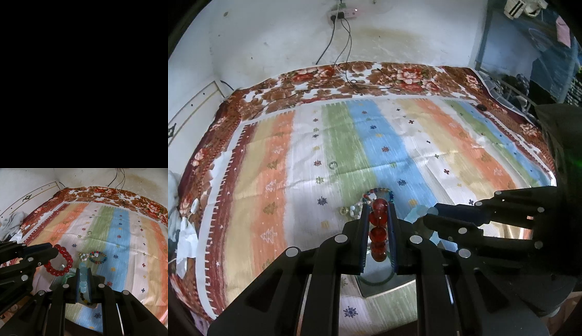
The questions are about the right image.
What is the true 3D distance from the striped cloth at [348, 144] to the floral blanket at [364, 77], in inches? 24.2 inches
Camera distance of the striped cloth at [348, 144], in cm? 45.9 centimeters
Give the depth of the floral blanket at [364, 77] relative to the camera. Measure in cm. 83.7 centimeters
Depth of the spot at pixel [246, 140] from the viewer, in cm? 45.3 centimeters
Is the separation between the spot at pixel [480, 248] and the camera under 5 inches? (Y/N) Y
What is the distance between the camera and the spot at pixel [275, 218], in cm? 28.5 centimeters
